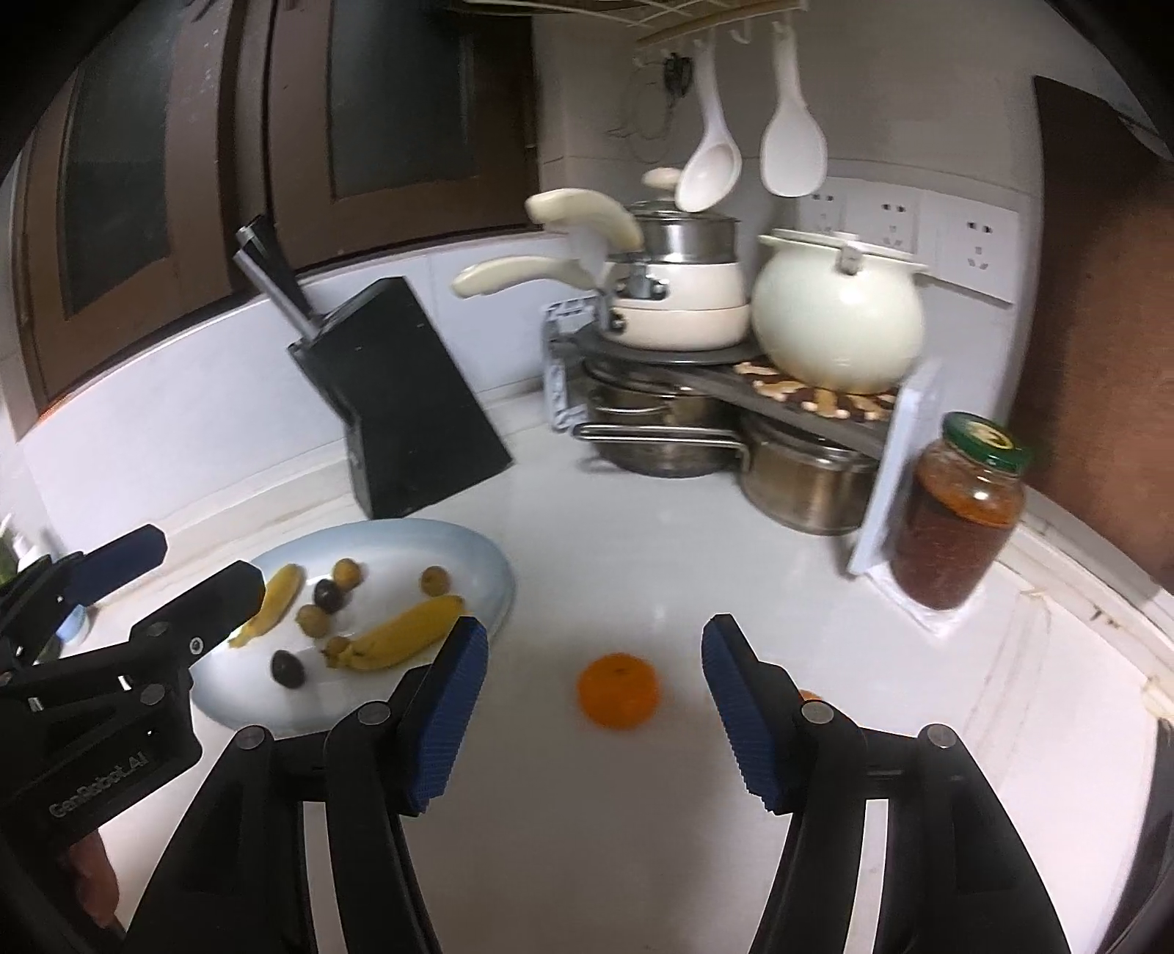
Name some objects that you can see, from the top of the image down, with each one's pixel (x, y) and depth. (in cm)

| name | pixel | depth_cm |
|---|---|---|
| white ladle | [794, 149] | 27.2 |
| white ladle | [715, 168] | 32.6 |
| stainless steel pot | [671, 234] | 36.0 |
| cream ceramic pot | [834, 311] | 28.3 |
| stainless steel pot | [640, 423] | 43.5 |
| black knife block | [417, 436] | 40.7 |
| stainless steel pot | [803, 481] | 36.3 |
| glass jar | [967, 498] | 23.8 |
| small round brown fruit | [346, 573] | 33.6 |
| small round brown fruit | [434, 580] | 33.0 |
| dark olive fruit | [328, 596] | 31.3 |
| small round brown fruit | [314, 622] | 29.0 |
| yellow banana | [400, 637] | 27.9 |
| dark olive fruit | [287, 670] | 25.2 |
| light blue oval plate | [235, 688] | 24.7 |
| orange tangerine | [620, 690] | 23.4 |

